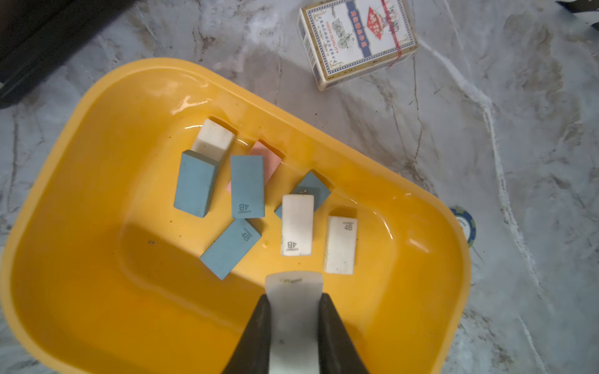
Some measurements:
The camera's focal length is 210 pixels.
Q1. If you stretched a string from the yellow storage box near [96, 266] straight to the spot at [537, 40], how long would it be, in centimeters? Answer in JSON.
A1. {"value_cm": 43.0}

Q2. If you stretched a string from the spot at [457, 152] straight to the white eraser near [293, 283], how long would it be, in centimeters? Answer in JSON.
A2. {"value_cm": 20.5}

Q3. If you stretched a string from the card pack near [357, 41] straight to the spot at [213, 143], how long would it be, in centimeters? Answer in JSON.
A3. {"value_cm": 13.9}

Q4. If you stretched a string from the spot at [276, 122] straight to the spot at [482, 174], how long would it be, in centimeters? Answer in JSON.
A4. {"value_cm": 21.0}

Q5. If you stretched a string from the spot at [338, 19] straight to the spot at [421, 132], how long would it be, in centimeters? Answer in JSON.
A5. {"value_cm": 11.8}

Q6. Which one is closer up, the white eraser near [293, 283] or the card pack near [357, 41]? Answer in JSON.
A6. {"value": "white eraser"}

